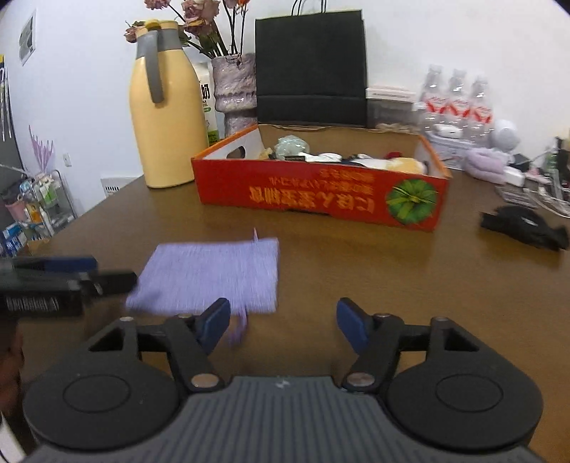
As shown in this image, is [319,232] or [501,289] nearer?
[501,289]

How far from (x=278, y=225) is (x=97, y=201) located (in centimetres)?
137.7

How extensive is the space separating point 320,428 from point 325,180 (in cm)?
27.2

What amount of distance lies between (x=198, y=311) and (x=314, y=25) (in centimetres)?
56.5

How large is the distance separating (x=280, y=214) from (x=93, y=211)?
0.36 m

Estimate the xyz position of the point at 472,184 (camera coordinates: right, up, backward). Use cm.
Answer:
(34.6, 10.1, -39.8)

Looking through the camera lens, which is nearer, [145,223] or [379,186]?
[379,186]

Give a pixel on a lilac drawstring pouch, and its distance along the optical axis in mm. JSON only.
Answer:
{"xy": [210, 274], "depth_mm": 243}

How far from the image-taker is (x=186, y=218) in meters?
0.34

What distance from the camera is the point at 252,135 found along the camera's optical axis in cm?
48.6

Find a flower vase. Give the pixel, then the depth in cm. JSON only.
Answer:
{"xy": [237, 96], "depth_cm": 55.9}

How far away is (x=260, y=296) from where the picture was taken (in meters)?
0.22

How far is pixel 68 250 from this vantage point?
0.30m

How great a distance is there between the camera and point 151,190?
444 millimetres

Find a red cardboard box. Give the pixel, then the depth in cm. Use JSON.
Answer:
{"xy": [321, 192], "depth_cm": 30.1}

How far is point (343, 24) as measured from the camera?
398 mm

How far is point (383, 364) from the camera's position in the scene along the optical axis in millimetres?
61

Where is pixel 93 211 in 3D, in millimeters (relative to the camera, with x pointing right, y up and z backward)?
(-358, 51, -400)

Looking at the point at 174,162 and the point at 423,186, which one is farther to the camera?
the point at 174,162

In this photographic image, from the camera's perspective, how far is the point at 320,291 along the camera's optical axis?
0.729 feet
